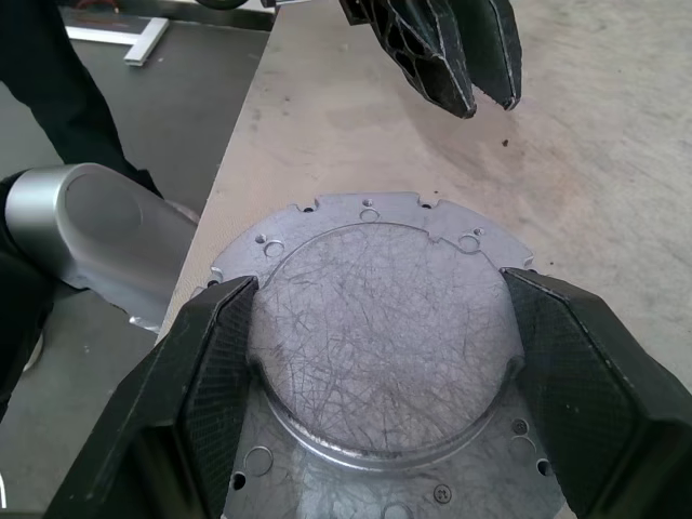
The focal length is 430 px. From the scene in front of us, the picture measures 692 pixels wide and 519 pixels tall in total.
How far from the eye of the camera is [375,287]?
4.01 inches

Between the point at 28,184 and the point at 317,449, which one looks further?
the point at 28,184

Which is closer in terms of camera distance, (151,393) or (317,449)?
(151,393)

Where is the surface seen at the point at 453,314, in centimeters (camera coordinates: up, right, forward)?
(-1.3, 2.6, 9.7)

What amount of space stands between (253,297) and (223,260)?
0.018m

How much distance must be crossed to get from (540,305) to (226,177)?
5.12 inches

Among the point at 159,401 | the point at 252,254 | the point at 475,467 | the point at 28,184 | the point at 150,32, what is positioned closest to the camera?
the point at 159,401

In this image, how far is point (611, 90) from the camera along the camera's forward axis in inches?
8.26

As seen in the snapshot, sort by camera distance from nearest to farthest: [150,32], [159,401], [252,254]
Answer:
[159,401] → [252,254] → [150,32]

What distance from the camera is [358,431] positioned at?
82 mm

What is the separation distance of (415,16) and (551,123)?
101mm

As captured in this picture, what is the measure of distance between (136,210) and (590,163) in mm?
298

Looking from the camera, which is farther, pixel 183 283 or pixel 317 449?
pixel 183 283

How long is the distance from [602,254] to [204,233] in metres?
0.147

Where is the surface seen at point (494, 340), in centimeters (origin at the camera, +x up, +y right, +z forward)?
(-1.8, 3.4, 9.3)

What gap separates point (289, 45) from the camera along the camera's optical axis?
8.74 inches

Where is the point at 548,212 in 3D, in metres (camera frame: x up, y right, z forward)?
(0.018, 0.081, 0.167)

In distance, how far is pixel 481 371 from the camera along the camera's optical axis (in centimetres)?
8.9

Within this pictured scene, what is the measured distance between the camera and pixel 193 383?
0.064 metres

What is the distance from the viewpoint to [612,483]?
61mm

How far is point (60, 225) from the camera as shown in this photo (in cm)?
27.3

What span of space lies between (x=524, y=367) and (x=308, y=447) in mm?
47

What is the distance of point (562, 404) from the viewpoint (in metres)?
0.074
